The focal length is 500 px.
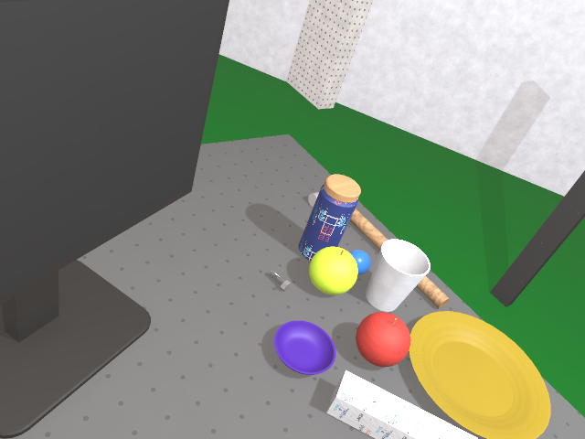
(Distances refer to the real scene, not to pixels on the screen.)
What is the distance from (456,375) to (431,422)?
0.141 meters

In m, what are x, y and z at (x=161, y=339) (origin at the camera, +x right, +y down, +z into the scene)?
(-0.172, 0.157, 0.651)

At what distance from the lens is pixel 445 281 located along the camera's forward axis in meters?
2.290

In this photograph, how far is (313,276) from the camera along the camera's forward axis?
0.777 m

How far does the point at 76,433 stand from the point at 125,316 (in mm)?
156

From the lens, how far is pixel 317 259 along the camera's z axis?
77.5 centimetres

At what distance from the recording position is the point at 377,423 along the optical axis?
0.612 metres

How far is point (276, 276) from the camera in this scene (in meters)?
0.785

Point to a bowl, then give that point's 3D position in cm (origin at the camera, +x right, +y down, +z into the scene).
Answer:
(304,347), at (1.7, 18.1, 70.2)

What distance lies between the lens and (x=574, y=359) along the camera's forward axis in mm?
2126

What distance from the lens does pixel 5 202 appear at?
0.440 m

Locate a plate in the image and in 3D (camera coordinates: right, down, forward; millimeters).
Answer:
[479,376], at (284, 238, 755)

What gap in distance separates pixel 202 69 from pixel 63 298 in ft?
1.125

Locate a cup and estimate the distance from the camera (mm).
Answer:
(394, 281), 758 mm

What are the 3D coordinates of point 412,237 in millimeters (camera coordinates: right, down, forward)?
(601, 89, 2486)

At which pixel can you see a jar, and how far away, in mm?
(330, 215), 784 mm

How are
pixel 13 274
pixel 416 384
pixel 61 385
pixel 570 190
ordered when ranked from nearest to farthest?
pixel 13 274 → pixel 61 385 → pixel 416 384 → pixel 570 190

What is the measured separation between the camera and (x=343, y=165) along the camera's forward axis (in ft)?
9.302

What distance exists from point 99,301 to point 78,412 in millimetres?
152

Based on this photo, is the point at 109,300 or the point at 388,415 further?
the point at 109,300

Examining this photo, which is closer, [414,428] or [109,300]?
[414,428]
